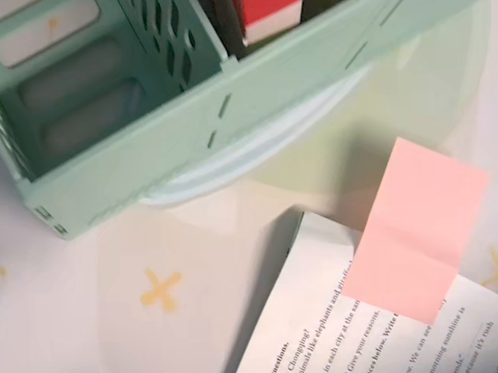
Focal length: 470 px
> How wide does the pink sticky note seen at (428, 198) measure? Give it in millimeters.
Probably around 53 millimeters.
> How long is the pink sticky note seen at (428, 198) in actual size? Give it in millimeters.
Somewhere around 84 millimeters.
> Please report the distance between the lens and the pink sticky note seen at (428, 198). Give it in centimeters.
That's 25.4 centimeters.
